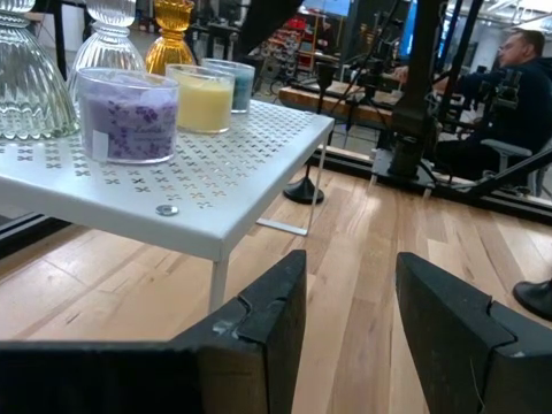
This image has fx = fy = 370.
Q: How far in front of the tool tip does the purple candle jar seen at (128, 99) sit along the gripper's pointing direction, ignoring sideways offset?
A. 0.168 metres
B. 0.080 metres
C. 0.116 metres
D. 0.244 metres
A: C. 0.116 metres
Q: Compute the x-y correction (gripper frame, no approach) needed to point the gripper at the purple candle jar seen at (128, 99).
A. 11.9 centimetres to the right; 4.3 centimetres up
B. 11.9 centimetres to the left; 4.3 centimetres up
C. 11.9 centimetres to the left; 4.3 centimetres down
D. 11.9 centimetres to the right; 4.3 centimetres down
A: B. 11.9 centimetres to the left; 4.3 centimetres up
